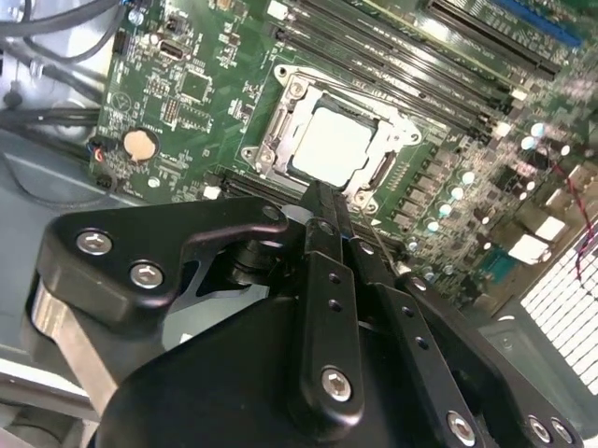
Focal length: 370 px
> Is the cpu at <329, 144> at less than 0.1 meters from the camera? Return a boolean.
false
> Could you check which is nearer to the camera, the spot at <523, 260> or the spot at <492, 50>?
the spot at <492, 50>
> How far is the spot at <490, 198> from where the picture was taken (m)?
0.263 meters
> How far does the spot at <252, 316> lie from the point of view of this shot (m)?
0.079 meters
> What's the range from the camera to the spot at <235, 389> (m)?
0.062 meters
